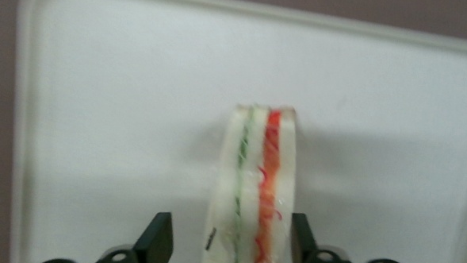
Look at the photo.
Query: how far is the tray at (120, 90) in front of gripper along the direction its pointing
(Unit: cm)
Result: 8.9 cm
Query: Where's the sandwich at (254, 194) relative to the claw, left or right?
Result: right
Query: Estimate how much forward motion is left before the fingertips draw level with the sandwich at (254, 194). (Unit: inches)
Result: 1.2 in
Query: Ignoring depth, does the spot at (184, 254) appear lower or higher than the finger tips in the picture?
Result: lower
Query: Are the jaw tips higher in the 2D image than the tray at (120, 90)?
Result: no
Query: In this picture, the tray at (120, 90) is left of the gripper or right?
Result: left
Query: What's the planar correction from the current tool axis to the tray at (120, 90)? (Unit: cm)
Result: 9.3 cm left / 6.7 cm up
